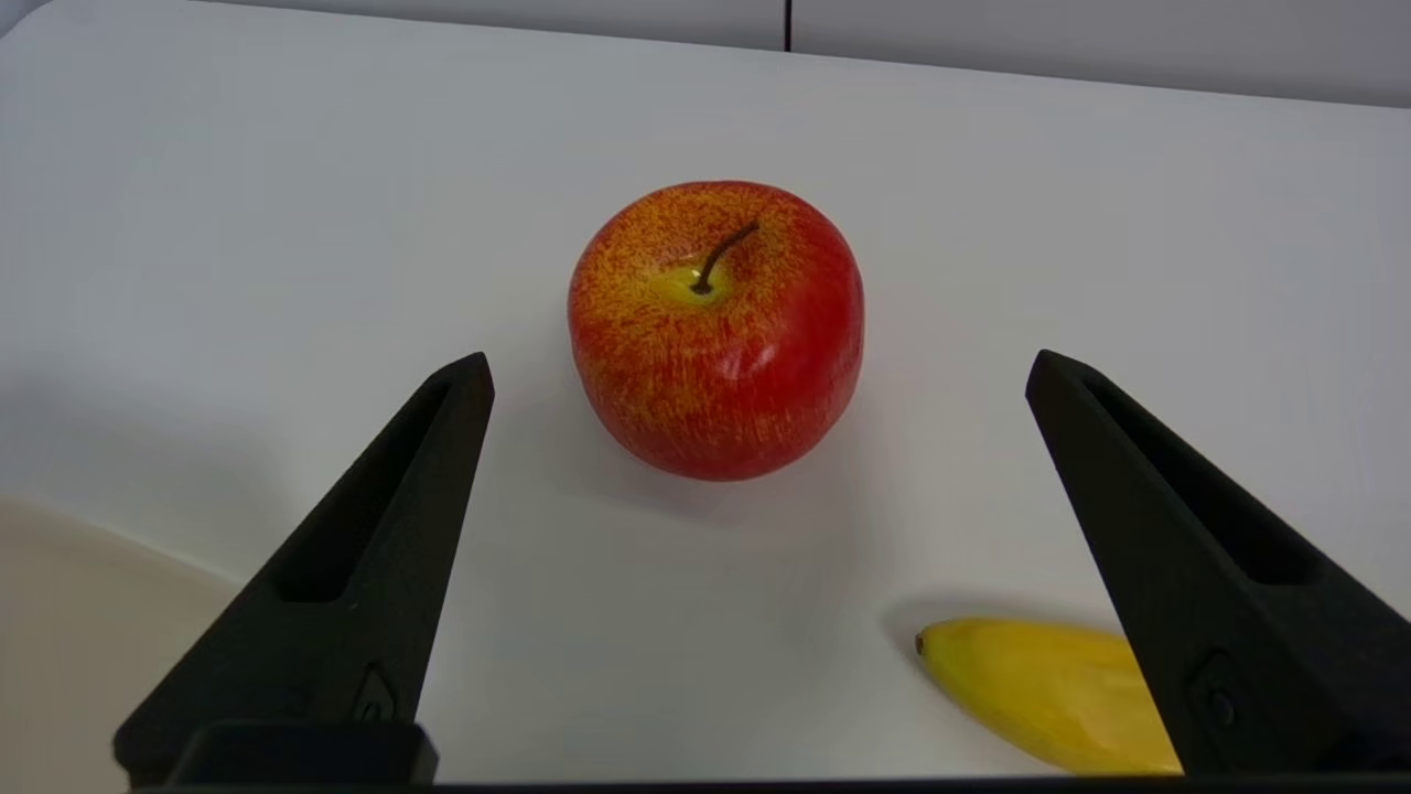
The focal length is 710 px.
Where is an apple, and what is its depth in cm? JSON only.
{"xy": [717, 330], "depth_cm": 16.8}
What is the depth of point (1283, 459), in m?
0.22
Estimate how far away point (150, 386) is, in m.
0.26
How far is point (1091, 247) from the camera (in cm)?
25.9
